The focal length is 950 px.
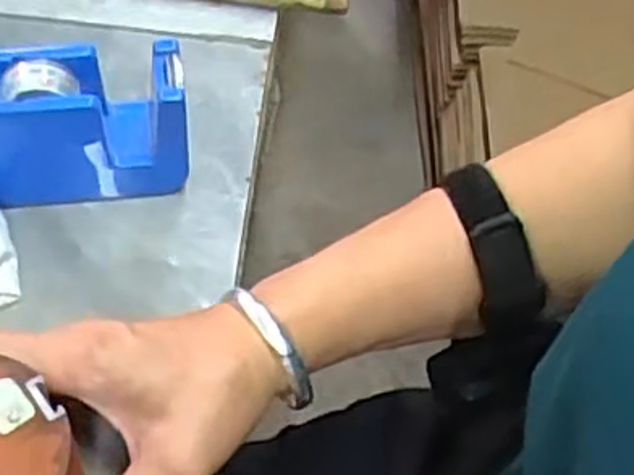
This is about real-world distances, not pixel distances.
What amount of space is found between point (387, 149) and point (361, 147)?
0.150 ft

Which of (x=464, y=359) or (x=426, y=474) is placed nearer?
(x=464, y=359)

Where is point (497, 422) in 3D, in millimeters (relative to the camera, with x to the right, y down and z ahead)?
(88, 91, 482)

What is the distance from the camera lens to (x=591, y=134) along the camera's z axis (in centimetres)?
41.6

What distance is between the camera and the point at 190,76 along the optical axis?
1.876 feet

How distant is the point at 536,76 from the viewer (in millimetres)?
1253

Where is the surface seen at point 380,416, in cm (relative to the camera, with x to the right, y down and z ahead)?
(3.6, 10.2, 55.2)

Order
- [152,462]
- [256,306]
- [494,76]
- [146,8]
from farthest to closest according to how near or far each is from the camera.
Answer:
1. [494,76]
2. [146,8]
3. [256,306]
4. [152,462]

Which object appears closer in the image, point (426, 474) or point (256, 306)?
point (256, 306)

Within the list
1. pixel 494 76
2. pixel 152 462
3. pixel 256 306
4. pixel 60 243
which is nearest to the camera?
pixel 152 462

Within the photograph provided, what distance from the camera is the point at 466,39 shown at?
1.268 metres

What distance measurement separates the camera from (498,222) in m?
0.406

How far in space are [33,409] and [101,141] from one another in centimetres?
18.1

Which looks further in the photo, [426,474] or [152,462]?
[426,474]

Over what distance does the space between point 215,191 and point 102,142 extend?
0.246ft

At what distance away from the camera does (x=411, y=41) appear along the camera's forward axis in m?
1.519

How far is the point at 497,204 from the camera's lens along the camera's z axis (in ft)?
1.349

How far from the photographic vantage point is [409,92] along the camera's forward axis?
1490 mm

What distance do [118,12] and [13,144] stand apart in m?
0.160

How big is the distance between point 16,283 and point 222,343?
0.460 feet

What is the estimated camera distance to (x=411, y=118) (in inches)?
58.40

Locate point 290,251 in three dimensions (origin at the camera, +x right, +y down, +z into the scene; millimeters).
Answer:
(-37, 19, 1310)

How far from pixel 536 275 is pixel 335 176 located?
0.952 meters
